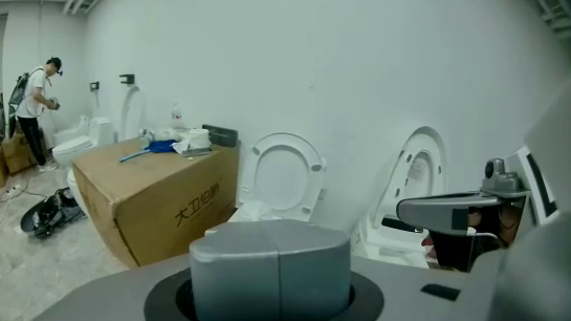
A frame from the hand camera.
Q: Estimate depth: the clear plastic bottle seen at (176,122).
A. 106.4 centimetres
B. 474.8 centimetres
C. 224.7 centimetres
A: A
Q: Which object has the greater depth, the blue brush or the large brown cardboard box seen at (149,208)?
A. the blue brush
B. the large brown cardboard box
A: A
